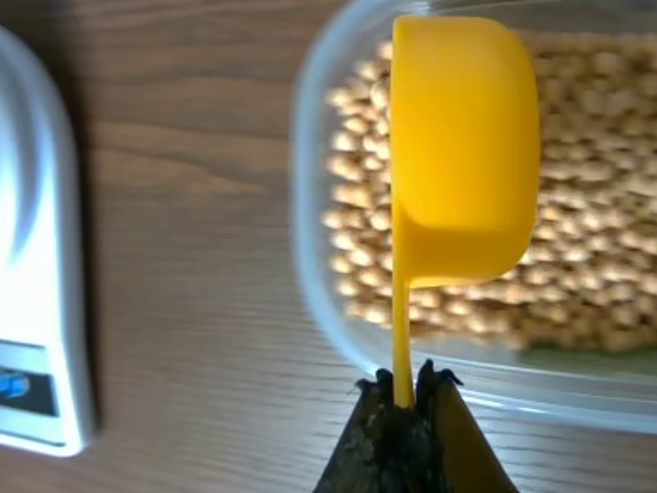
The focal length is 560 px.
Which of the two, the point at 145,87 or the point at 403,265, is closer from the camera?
the point at 403,265

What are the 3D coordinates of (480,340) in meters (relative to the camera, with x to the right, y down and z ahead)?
(0.044, 0.027, 0.157)

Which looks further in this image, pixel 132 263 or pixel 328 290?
pixel 132 263

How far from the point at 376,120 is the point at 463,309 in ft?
0.20

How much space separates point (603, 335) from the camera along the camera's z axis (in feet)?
0.50

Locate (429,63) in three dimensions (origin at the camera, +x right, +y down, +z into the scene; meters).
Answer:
(0.019, -0.034, 0.100)

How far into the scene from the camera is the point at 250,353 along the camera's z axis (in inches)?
10.33

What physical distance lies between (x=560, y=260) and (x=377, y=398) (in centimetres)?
8.8

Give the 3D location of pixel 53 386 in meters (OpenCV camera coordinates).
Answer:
(-0.132, 0.068, 0.288)

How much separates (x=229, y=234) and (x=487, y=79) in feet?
0.58

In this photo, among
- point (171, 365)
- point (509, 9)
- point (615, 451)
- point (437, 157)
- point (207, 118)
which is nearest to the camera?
point (437, 157)

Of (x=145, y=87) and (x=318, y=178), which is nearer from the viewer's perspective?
(x=318, y=178)

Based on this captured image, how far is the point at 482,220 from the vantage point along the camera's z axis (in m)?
0.10

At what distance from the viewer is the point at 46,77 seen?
27.6cm

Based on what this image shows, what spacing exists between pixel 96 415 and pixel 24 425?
0.04m

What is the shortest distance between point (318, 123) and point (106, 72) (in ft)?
0.54

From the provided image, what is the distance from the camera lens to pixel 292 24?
0.764 feet

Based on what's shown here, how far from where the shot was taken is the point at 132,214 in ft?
0.92

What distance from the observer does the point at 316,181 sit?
15.9 cm

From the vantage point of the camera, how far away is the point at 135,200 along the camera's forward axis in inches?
10.94

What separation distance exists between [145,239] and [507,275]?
0.607ft

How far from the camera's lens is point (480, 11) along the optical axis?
0.464 feet

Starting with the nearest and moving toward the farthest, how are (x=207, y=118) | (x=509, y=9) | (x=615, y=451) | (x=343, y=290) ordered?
1. (x=509, y=9)
2. (x=343, y=290)
3. (x=615, y=451)
4. (x=207, y=118)
